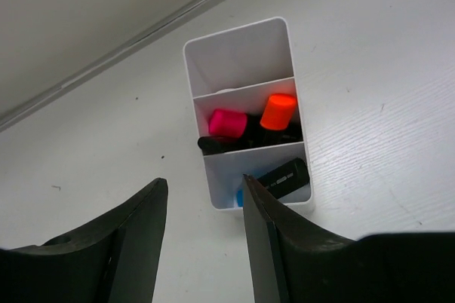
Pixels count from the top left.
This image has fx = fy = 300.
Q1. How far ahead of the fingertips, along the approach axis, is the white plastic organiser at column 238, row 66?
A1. 0.173 m.

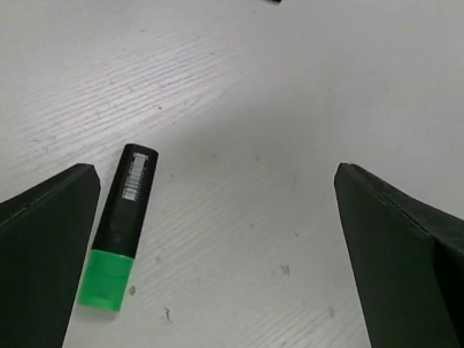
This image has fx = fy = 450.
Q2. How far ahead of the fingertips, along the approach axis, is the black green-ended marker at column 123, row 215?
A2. 0.052 m.

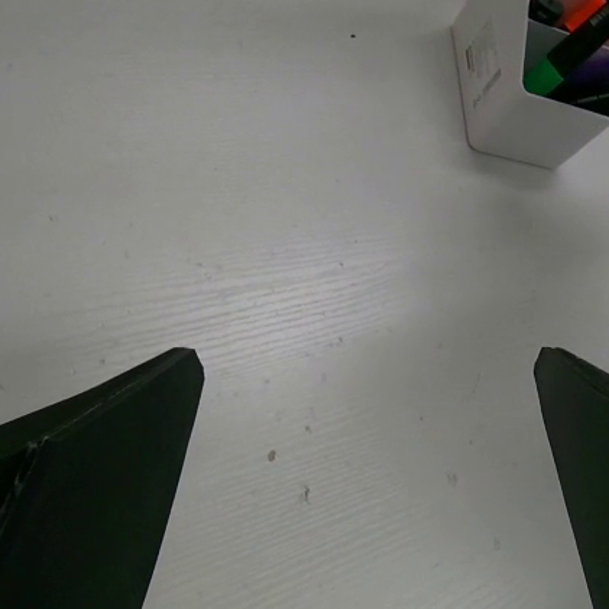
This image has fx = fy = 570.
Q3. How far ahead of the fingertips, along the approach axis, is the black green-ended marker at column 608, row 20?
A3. 0.287 m.

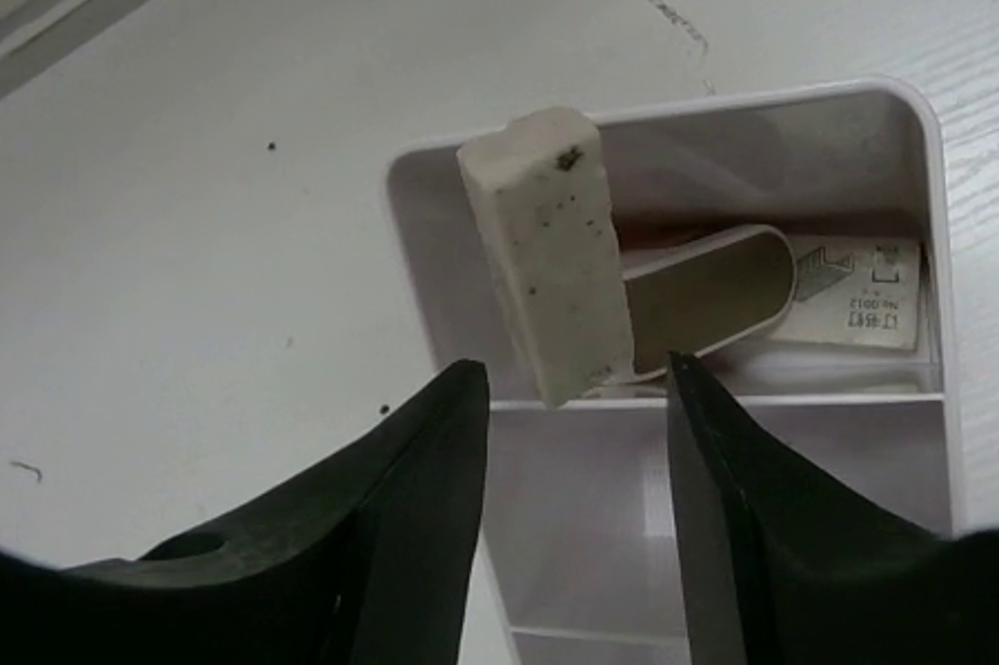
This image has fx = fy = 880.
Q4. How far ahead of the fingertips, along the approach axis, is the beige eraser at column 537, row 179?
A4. 0.006 m.

